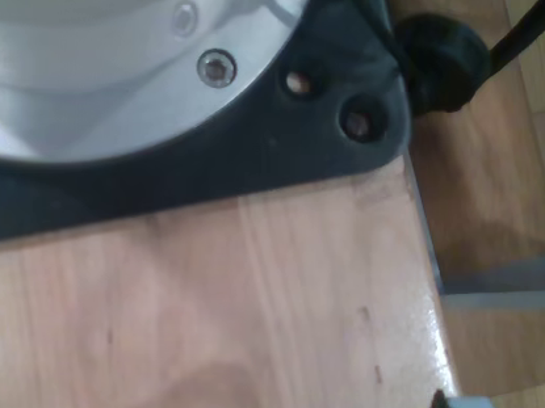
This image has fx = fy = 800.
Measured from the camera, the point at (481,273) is 101.0 cm away.
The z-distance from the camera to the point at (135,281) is 17.5 cm.
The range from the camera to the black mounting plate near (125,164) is 16.3 cm.
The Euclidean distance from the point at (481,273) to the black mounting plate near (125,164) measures 89.9 cm.
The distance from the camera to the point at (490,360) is 103.2 cm.
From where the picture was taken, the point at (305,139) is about 18.0 cm away.
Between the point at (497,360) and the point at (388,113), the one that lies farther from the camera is the point at (497,360).
